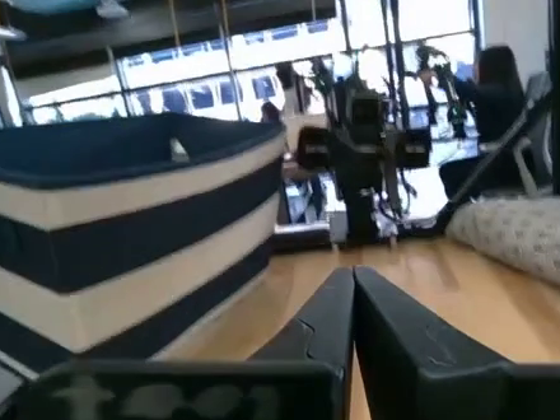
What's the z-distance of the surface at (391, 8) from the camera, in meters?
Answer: 3.915 meters
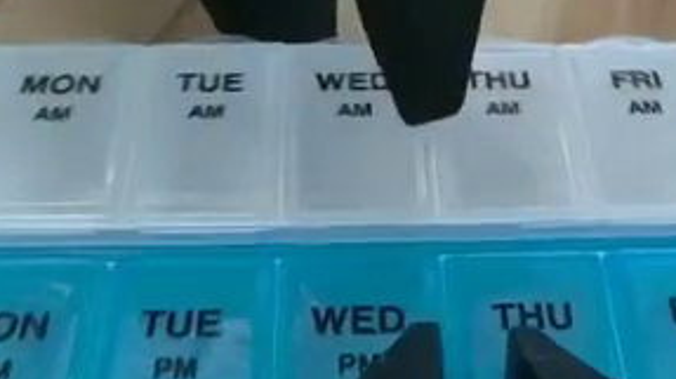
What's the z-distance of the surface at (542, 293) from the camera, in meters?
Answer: 0.118 meters
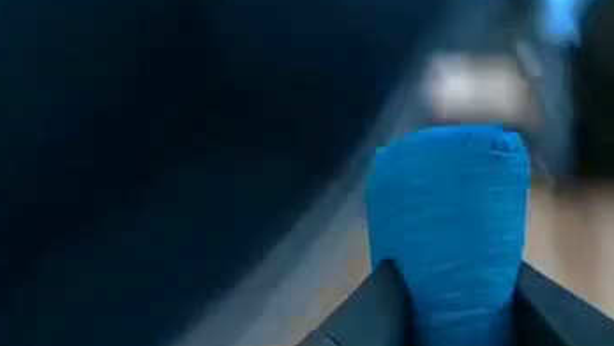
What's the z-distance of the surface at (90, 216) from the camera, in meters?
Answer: 0.473 meters
